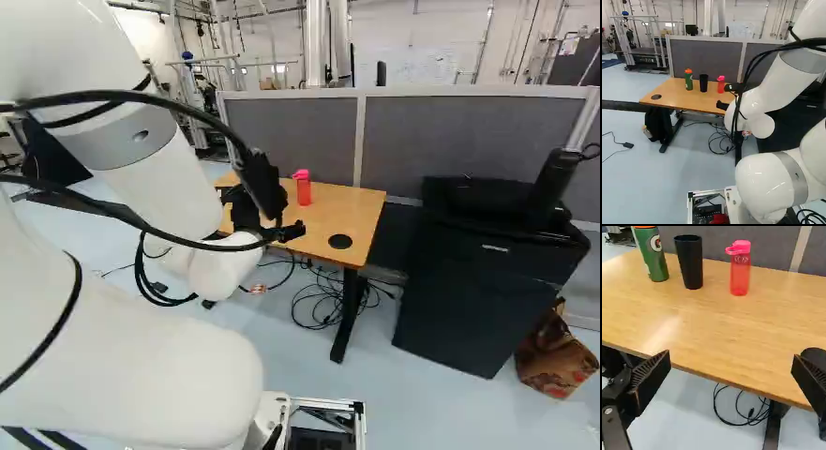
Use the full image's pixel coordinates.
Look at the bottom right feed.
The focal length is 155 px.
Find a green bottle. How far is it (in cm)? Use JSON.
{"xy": [651, 251], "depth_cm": 54.5}
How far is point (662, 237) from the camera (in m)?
0.86
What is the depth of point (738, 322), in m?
0.46
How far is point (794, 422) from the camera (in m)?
0.86
